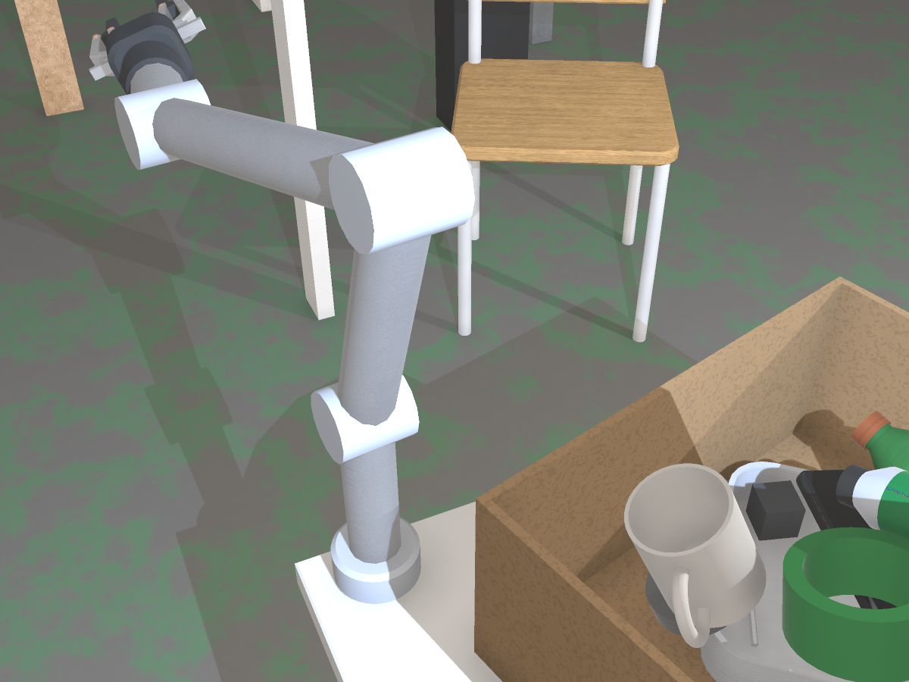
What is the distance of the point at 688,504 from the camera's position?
2.437 feet

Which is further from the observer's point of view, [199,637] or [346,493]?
[199,637]

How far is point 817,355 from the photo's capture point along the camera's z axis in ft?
2.975

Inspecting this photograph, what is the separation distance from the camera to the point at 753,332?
813 mm

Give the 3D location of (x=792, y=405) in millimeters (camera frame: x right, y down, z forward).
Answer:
(304, 58, 928)

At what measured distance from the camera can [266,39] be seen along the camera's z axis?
138.96 inches

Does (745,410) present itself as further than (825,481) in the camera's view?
Yes

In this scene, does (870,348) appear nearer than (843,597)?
No

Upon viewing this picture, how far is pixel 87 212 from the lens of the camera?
266.1cm

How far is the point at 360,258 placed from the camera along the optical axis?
22.67 inches

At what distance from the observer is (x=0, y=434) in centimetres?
202.0

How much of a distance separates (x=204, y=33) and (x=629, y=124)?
6.759 ft

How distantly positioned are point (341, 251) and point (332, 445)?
1.824m

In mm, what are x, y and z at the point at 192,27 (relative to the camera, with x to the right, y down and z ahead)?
(-225, -269, 887)

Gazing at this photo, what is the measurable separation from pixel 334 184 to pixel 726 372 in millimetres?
395

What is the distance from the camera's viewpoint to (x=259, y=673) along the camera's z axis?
1600 mm

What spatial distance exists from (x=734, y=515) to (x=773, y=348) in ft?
0.703
